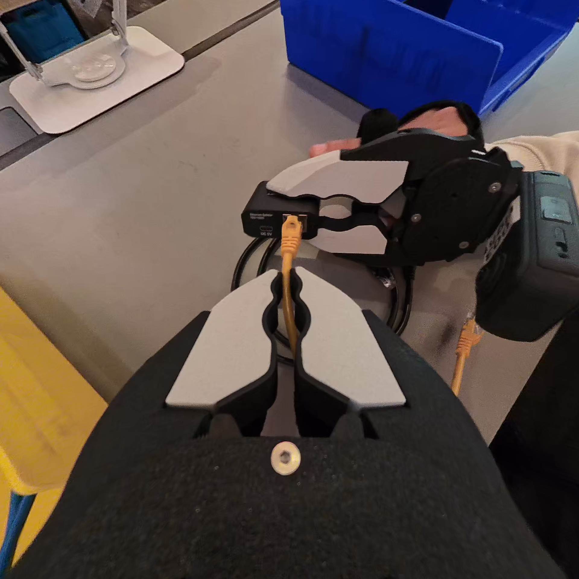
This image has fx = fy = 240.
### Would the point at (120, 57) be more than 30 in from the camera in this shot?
No.

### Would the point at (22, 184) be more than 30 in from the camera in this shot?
No.

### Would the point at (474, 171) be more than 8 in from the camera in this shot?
No.

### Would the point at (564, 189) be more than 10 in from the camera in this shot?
No.

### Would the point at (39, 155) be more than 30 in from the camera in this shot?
No.

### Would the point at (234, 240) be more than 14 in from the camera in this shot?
No.

